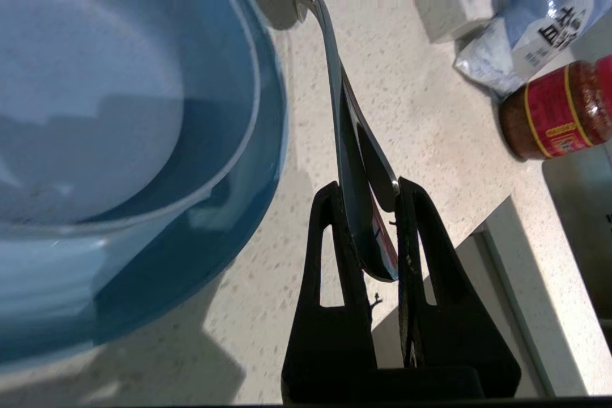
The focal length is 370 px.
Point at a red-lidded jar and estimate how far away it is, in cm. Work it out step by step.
Location: (564, 112)
Endpoints: (559, 69), (583, 148)
Size in pixels = sqrt((583 - 559)^2 + (148 - 69)^2) = 83 px
True size: about 7.7 cm
Depth = focal length * true size / size in pixels = 370 * 7.7 / 83 = 34.3 cm
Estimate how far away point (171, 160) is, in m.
0.153
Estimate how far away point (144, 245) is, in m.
0.138
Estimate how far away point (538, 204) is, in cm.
39.4
